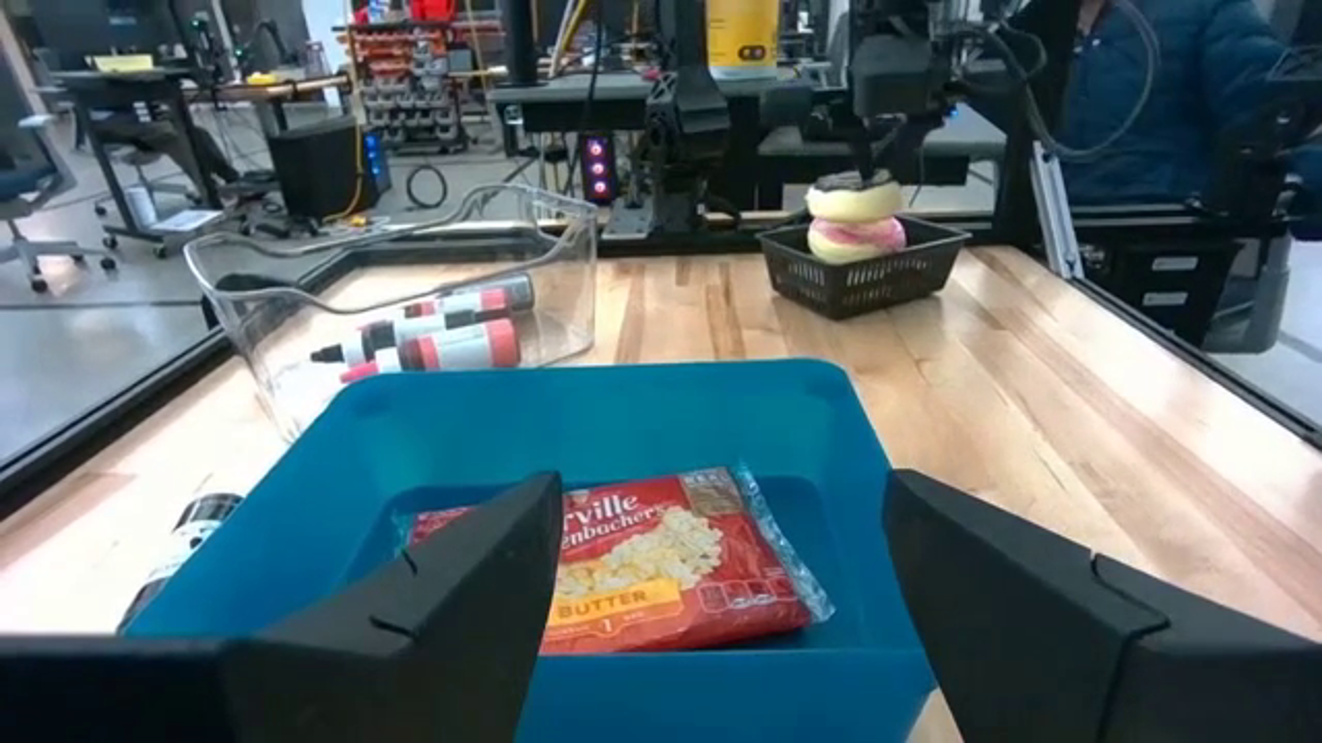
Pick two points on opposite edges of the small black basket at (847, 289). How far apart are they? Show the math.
Actual size: about 15.9 cm
Edges: (770, 276), (953, 261)
Apparent size = sqrt((953 - 770)^2 + (276 - 261)^2) = 184 px
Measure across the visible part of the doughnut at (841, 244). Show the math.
Actual size: about 8.5 cm
Edges: (808, 242), (905, 239)
Apparent size = sqrt((905 - 808)^2 + (242 - 239)^2) = 97 px
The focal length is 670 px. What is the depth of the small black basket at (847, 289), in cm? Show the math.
Distance = focal length * actual size / apparent size = 670 * 15.9 / 184 = 57.9 cm
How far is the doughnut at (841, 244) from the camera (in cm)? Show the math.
Distance = focal length * actual size / apparent size = 670 * 8.5 / 97 = 58.7 cm
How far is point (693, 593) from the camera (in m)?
0.271
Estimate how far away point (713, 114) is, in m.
0.668
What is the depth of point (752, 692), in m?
0.197
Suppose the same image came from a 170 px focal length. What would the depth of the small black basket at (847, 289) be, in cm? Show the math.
Distance = focal length * actual size / apparent size = 170 * 15.9 / 184 = 14.7 cm
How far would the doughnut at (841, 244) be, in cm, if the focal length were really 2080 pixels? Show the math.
Distance = focal length * actual size / apparent size = 2080 * 8.5 / 97 = 182.3 cm
